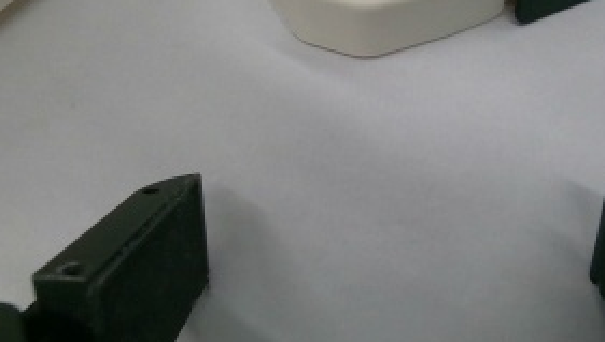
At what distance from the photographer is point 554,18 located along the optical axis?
12.5 cm

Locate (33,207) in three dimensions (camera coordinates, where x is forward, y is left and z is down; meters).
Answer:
(0.116, 0.062, 0.009)

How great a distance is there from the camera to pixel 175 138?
12.0 centimetres

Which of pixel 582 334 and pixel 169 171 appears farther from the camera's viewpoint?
pixel 169 171

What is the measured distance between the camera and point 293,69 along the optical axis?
0.126 meters

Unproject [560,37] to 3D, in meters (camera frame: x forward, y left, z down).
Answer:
(0.122, -0.072, -0.037)

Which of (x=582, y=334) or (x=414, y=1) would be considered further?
(x=414, y=1)

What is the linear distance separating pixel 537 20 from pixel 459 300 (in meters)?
0.083

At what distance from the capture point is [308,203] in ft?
0.357

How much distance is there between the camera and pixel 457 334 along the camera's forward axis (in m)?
0.093

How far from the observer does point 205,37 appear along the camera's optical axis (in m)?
0.134

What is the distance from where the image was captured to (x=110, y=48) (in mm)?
136

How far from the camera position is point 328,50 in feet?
0.418

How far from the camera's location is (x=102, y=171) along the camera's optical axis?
0.119 metres

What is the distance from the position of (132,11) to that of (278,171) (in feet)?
0.229

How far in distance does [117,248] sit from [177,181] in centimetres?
2.2

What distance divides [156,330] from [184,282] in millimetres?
11

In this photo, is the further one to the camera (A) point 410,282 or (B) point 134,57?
(B) point 134,57

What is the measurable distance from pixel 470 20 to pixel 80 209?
0.110 metres

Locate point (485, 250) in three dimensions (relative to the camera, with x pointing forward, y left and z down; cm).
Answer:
(9.9, -4.0, 1.8)

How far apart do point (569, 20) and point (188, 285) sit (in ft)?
0.396
